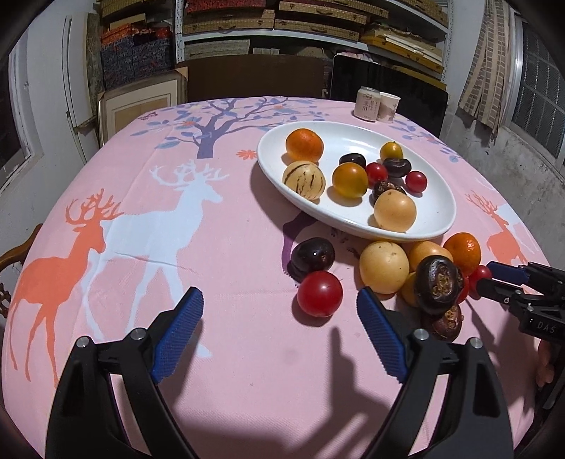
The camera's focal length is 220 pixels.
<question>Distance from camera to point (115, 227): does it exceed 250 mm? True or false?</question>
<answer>False</answer>
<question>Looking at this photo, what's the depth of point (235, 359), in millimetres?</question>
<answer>About 117 mm</answer>
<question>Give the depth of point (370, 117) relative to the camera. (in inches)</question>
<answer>About 19 in</answer>
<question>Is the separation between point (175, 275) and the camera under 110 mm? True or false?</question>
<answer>False</answer>
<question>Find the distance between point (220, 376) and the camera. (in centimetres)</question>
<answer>About 11 cm</answer>
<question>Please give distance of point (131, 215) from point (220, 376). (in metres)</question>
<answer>About 0.18 m</answer>
